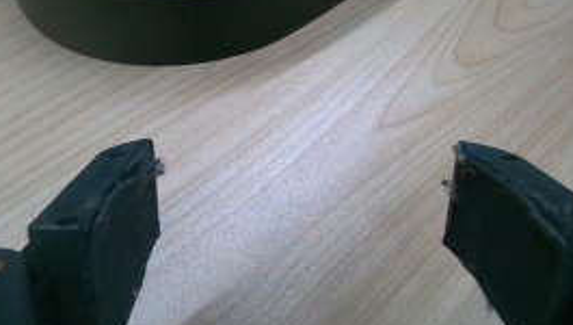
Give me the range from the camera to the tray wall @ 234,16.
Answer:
162 mm.
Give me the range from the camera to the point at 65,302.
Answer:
68 mm.
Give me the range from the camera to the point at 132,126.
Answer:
154 mm.
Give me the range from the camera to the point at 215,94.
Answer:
164 mm.
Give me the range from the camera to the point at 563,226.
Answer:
71 mm.
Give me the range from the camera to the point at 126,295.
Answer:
82 mm.
